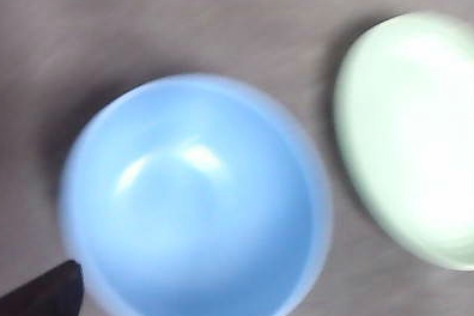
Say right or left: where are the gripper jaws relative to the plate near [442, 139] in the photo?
left

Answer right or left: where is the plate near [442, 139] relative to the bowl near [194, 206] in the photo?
right

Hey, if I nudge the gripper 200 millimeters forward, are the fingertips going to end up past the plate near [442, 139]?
no

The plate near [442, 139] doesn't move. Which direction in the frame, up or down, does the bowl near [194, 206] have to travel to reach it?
up

